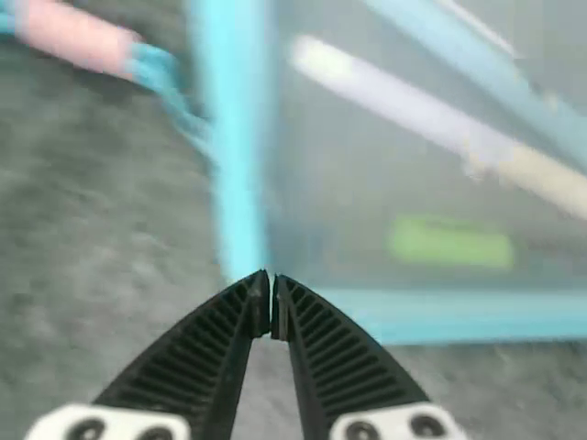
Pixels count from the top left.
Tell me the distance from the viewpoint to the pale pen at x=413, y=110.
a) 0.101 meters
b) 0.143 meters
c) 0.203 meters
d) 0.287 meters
b
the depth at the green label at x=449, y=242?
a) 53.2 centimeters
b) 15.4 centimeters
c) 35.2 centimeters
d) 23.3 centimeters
b
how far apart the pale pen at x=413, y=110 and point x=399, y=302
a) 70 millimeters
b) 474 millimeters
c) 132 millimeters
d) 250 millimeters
a
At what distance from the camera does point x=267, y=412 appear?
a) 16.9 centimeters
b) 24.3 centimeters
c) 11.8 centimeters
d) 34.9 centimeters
a
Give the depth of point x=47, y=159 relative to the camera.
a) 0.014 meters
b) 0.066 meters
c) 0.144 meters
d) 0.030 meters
c
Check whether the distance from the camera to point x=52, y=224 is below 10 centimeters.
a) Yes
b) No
b
